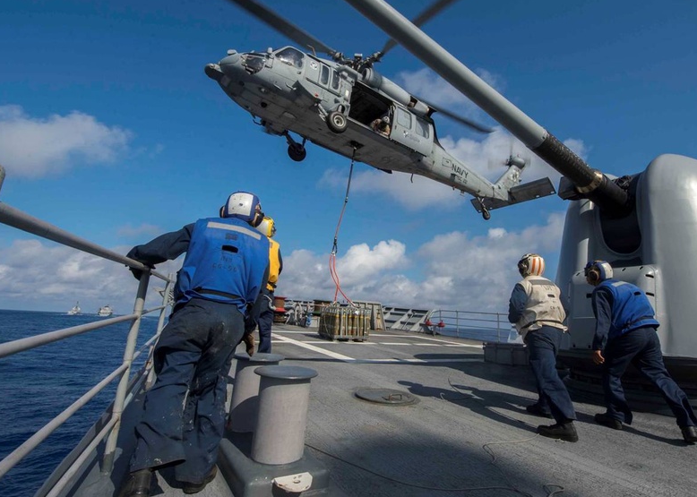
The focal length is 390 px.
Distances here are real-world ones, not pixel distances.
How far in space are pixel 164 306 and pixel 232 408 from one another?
5.74 ft

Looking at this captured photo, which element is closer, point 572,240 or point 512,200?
point 572,240

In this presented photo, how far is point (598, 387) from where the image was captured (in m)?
4.45

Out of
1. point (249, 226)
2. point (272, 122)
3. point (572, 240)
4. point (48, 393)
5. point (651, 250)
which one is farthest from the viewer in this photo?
point (48, 393)

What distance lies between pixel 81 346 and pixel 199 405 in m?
44.9

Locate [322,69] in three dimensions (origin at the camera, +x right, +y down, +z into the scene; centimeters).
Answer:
(-62, -413, 881)

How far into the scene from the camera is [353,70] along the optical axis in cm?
948

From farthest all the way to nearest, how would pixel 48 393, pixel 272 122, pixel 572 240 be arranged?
pixel 48 393 > pixel 272 122 > pixel 572 240

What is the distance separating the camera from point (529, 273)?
3864mm

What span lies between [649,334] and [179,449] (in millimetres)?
3802

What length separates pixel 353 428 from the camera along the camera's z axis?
3.06 metres

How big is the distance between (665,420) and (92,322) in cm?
479

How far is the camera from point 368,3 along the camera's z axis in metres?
3.43

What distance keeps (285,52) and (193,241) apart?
7619mm

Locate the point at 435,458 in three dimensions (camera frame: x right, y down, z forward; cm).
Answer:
(55, 132, 257)

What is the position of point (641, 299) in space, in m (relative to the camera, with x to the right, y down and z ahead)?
(2.68, 0.46, 3.69)

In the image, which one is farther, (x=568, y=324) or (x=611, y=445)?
(x=568, y=324)

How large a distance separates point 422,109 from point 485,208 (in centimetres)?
412

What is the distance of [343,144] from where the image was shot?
966 cm

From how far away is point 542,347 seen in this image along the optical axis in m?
3.48

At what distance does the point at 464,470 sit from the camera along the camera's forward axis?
2403 mm

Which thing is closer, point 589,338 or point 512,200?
point 589,338

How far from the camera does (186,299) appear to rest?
224cm
